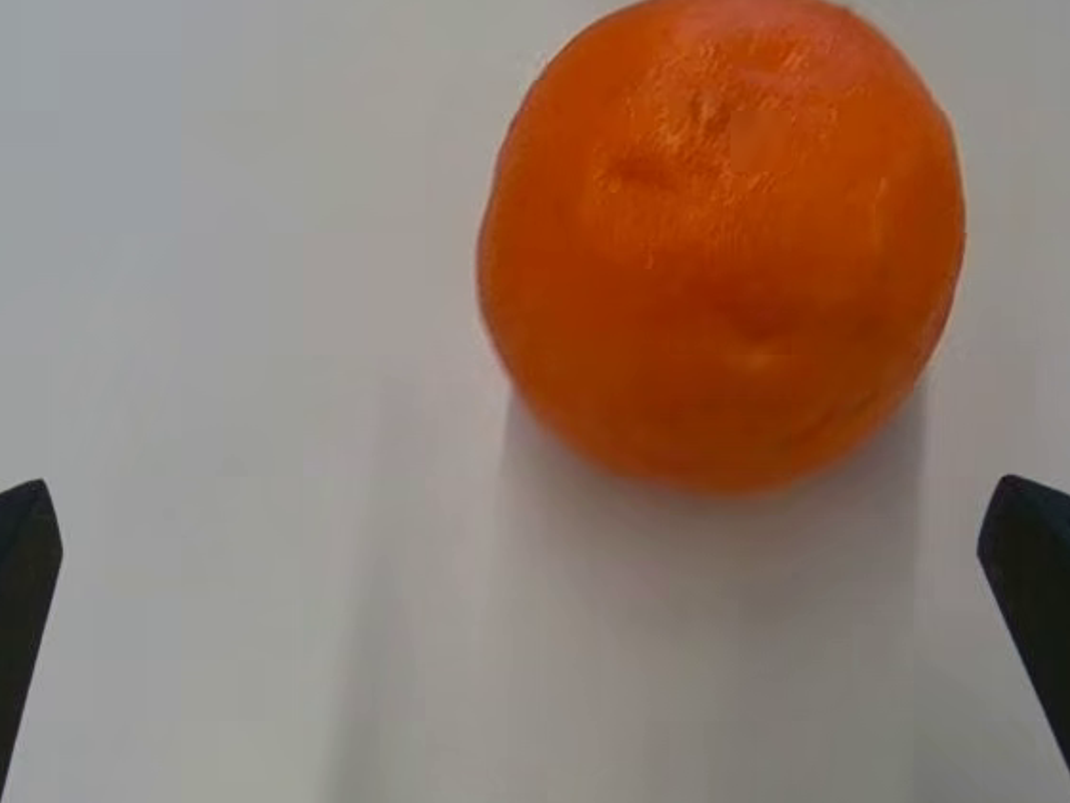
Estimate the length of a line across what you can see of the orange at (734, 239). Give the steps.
True size ≈ 6.7 cm
Opposite edges: (493, 184), (954, 289)
Size in the image = √((954 - 493)² + (289 - 184)²) = 473 px
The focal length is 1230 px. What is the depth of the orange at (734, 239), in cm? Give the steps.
Distance = focal length × true size / size in the image = 1230 × 6.7 / 473 = 17.4 cm
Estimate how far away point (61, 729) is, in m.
0.23
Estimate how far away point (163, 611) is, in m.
0.24
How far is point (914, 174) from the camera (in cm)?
16.7
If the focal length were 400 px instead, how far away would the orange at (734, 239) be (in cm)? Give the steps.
Distance = focal length × true size / size in the image = 400 × 6.7 / 473 = 5.7 cm
